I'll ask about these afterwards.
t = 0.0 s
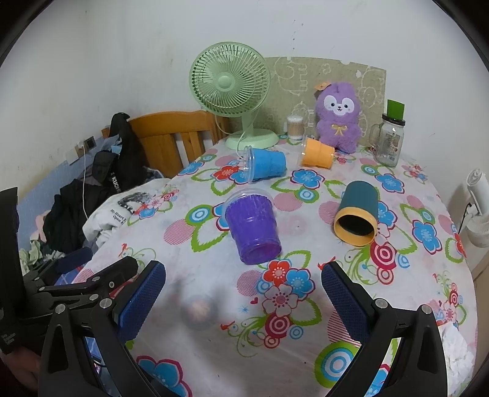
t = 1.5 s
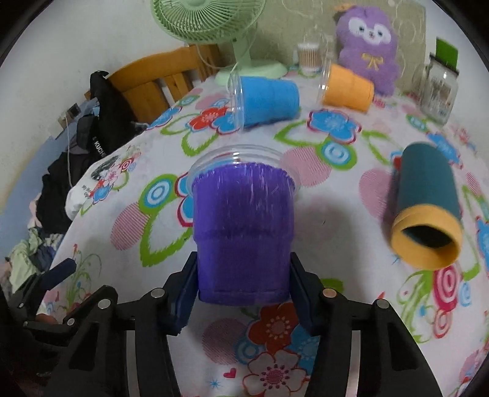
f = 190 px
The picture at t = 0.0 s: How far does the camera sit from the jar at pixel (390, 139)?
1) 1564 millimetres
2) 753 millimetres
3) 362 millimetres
3
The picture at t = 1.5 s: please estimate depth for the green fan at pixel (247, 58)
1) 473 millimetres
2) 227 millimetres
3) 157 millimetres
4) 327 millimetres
4
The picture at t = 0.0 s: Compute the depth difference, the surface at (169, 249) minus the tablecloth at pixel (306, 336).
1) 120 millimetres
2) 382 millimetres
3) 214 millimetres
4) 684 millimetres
1
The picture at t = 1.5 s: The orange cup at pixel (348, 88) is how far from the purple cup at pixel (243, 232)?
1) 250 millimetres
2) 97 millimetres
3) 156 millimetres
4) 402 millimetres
1
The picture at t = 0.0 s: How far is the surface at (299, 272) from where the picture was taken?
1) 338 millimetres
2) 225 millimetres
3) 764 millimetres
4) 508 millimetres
2
